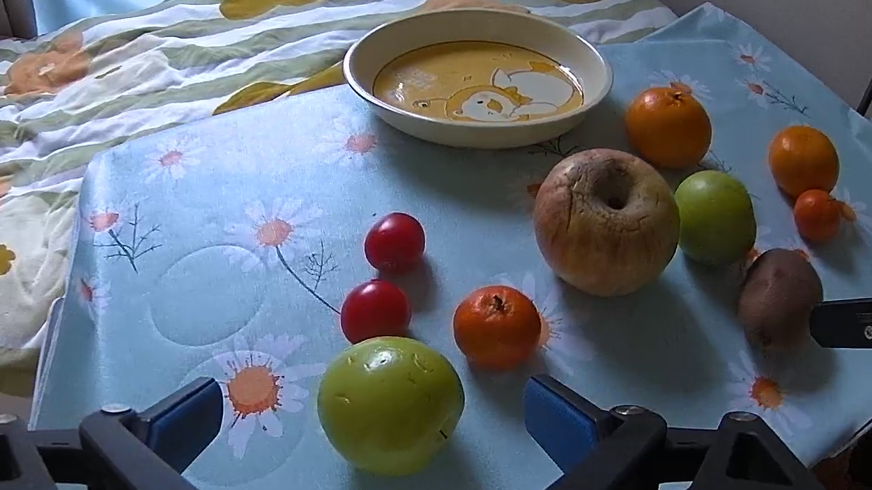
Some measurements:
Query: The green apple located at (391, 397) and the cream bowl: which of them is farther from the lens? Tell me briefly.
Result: The cream bowl, I'd say.
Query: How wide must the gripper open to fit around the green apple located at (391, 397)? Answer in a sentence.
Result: My estimate is 5.2 centimetres.
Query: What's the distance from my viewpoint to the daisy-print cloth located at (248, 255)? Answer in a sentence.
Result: That's 29.4 centimetres.
